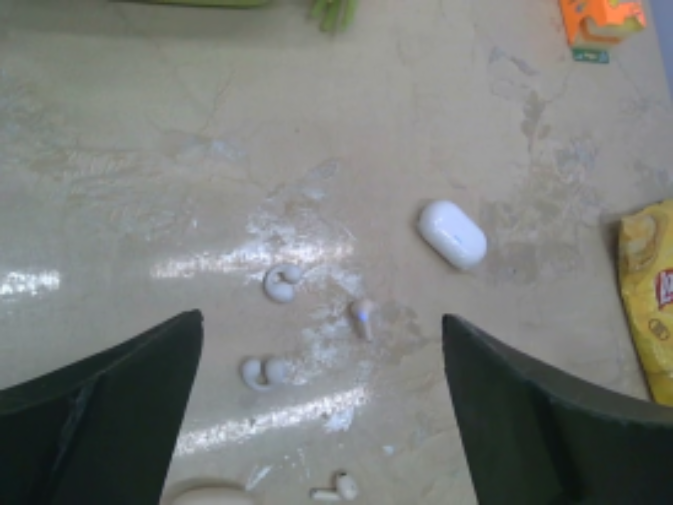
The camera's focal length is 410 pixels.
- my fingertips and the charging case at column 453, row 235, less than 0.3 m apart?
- yes
